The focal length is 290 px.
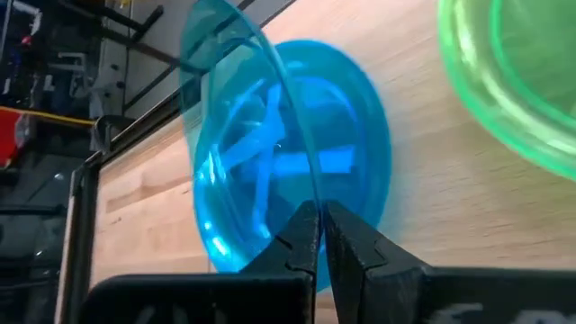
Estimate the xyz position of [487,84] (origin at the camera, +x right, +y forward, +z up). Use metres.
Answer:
(0.077, 0.115, 0.031)

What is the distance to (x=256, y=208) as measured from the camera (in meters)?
0.197

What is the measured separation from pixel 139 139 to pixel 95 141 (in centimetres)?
11.9

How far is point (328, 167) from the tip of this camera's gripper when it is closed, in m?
0.060

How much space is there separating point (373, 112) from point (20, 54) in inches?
99.05

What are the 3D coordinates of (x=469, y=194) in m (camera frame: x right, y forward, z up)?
(0.076, 0.125, -0.014)

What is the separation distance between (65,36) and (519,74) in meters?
4.008

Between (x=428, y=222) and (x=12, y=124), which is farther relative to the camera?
(x=12, y=124)

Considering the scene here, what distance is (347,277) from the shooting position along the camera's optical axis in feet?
0.235

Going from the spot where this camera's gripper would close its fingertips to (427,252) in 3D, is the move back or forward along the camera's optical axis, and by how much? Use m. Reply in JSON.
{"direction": "forward", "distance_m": 0.024}

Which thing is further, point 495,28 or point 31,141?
point 31,141

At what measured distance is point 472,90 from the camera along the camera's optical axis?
116 mm

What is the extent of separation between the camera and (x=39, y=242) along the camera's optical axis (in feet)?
10.197

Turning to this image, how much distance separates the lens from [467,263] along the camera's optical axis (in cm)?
12.2

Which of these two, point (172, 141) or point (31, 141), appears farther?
point (31, 141)

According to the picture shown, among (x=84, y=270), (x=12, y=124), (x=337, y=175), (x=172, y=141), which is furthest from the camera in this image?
(x=12, y=124)

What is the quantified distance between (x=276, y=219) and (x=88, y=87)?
3.575 m

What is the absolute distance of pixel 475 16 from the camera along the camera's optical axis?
121 millimetres

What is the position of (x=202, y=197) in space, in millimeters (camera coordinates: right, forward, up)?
(-69, 221, -26)

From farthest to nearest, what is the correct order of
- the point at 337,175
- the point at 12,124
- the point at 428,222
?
the point at 12,124 > the point at 337,175 > the point at 428,222

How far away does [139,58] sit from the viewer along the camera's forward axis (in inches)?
122.61

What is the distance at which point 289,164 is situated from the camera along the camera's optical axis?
0.185 m

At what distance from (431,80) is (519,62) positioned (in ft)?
0.117

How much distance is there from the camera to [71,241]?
0.562 m

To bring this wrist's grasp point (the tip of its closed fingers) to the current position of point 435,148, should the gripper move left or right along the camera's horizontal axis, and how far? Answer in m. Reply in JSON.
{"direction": "right", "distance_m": 0.056}

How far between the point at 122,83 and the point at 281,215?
3754mm

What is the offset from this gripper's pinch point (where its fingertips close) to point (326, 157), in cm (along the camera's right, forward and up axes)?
(0.8, 5.9, 2.1)
